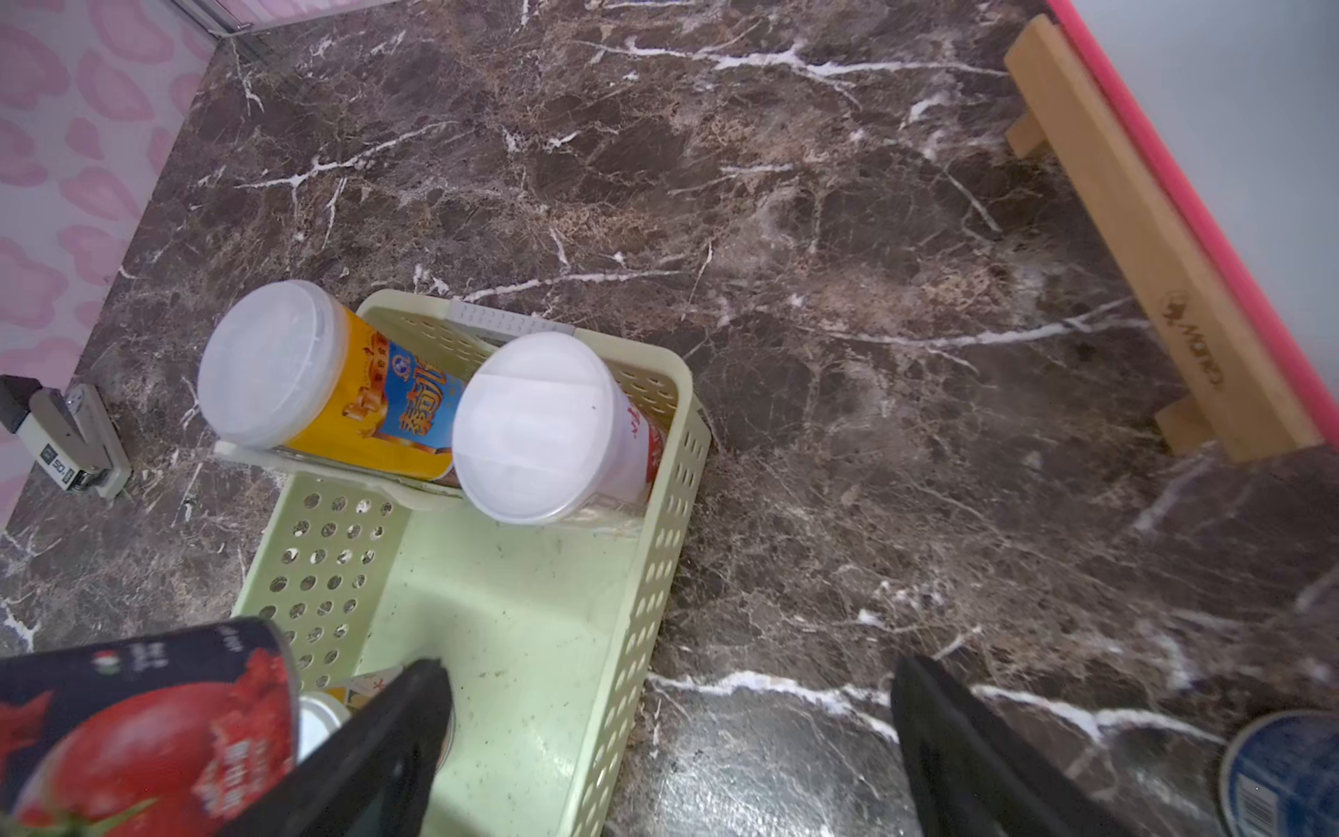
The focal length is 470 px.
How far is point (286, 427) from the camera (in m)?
0.181
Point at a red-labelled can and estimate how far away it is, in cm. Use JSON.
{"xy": [146, 727], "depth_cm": 13.1}
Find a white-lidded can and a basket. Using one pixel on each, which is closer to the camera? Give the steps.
White-lidded can: pixel (560, 448), depth ~ 16.1 cm
Basket: pixel (388, 577), depth ~ 31.3 cm
Depths: 16.1 < 31.3
Closer to the camera: white-lidded can
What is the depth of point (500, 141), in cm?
38.6
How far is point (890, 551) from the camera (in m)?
0.233
